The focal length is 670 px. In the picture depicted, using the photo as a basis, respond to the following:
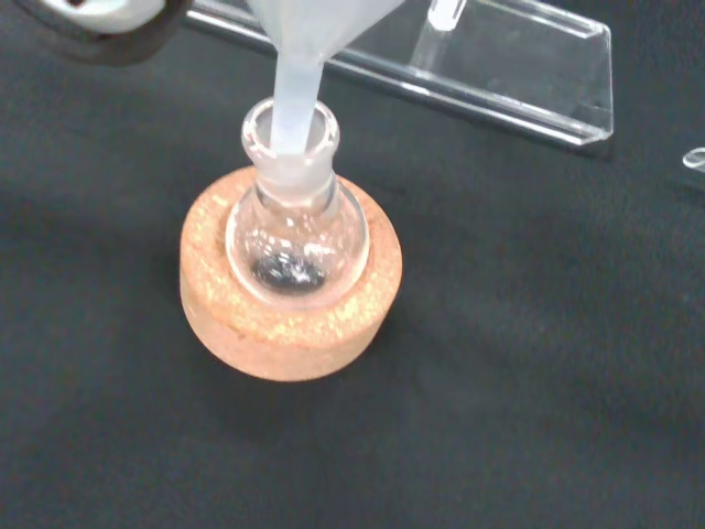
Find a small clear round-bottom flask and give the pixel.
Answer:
[295,231]

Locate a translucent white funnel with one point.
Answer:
(303, 66)

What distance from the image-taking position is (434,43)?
0.357 metres

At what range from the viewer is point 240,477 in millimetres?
219

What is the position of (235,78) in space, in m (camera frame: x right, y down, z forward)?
(-0.056, -0.087, 0.315)

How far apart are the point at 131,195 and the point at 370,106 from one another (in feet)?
0.403

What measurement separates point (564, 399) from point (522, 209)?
0.093m

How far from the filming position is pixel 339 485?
22.5cm

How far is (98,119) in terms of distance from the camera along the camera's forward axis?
284mm

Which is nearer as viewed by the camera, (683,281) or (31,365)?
(31,365)

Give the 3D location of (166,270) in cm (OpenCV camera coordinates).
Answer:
(-7.1, 0.2, 25.3)

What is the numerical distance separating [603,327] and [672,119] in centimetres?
15.6

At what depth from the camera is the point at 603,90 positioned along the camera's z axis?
0.367 metres

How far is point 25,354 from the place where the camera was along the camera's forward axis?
224mm

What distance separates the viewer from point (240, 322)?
216 millimetres

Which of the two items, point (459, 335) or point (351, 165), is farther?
point (351, 165)

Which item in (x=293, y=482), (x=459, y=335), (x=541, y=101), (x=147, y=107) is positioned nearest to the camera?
(x=293, y=482)

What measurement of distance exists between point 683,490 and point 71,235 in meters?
0.248

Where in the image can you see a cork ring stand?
[289, 309]

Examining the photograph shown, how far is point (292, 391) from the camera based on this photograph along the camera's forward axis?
0.239m
